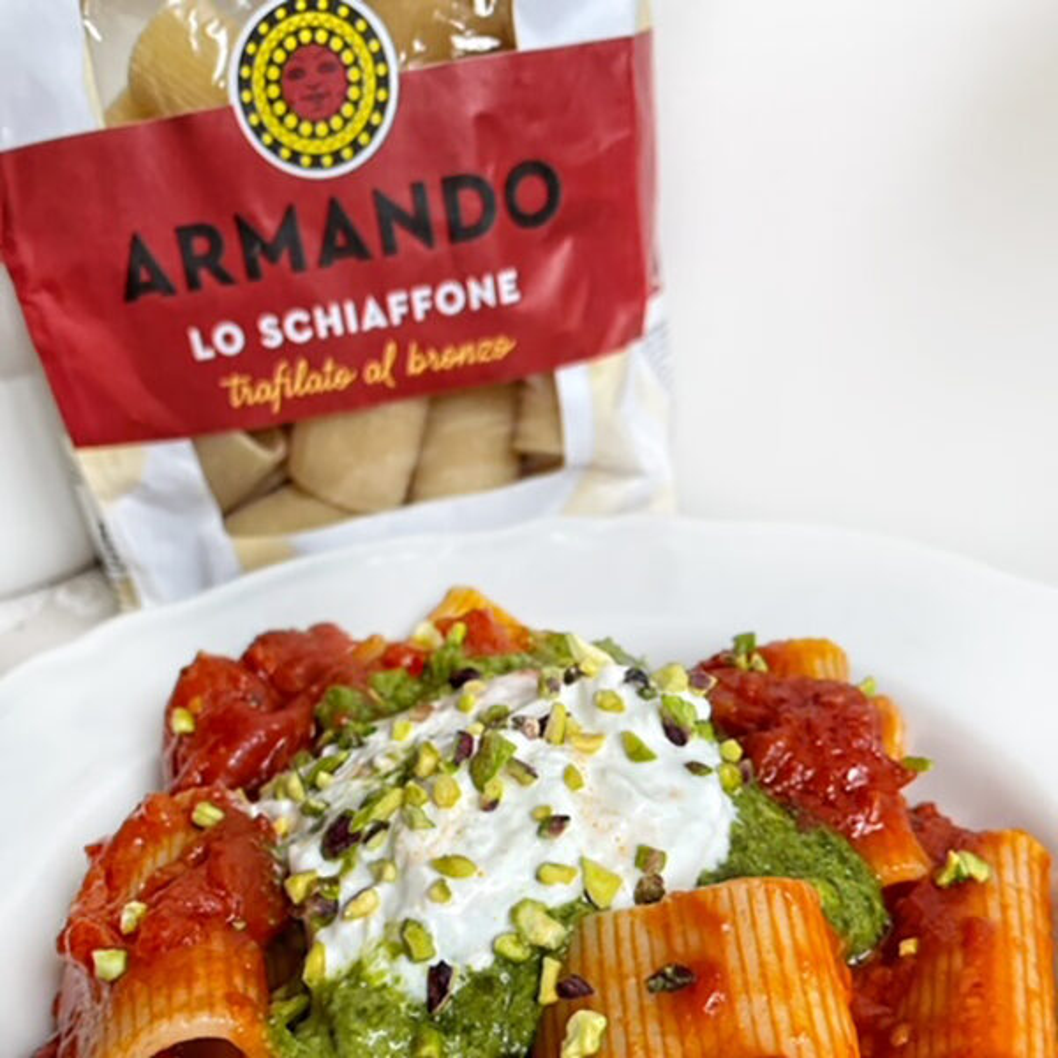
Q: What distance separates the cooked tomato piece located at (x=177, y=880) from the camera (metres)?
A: Roughly 0.281 m from the viewpoint.
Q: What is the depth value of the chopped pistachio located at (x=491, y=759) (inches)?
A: I'd say 10.9 in.
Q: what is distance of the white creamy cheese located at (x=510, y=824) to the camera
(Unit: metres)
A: The depth is 0.272 m.
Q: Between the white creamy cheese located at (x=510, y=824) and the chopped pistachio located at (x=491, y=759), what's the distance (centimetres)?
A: Looks like 1.0 cm.
